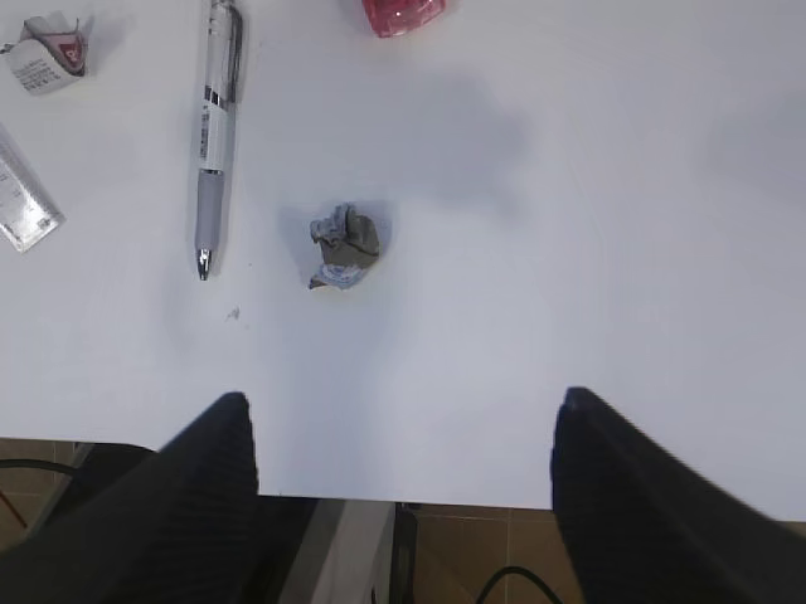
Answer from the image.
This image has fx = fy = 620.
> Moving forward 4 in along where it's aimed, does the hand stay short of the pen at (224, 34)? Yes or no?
Yes.
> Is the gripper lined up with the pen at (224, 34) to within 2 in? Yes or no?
No.
